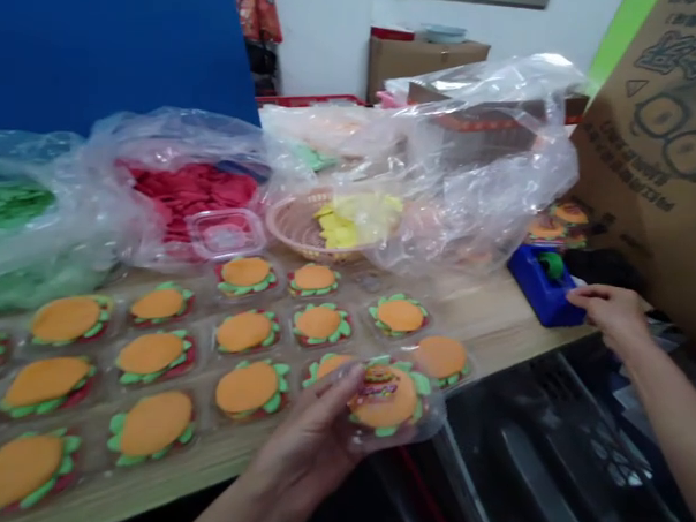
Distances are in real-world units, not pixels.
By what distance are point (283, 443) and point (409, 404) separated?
0.331 feet

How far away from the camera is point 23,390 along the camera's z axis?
1.737 ft

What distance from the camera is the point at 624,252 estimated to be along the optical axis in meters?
0.738

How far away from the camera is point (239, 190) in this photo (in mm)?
927

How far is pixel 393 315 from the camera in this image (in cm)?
56.9

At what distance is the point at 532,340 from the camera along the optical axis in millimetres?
574

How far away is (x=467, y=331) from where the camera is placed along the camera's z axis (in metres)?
0.578

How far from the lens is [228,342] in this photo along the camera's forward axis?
0.555 meters

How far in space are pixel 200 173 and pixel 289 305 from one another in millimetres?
606

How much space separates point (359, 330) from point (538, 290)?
327 mm

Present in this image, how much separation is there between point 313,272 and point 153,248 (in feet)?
0.904

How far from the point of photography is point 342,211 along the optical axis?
740 millimetres

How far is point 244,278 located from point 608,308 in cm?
54.0

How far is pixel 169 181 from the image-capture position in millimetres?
939

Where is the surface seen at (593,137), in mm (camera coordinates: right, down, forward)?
(642, -419, 804)

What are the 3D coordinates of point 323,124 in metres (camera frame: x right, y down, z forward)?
(-0.092, -0.634, 1.201)

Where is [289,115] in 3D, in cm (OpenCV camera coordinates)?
(-21.4, -68.2, 122.5)

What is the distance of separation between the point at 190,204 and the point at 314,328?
0.532m
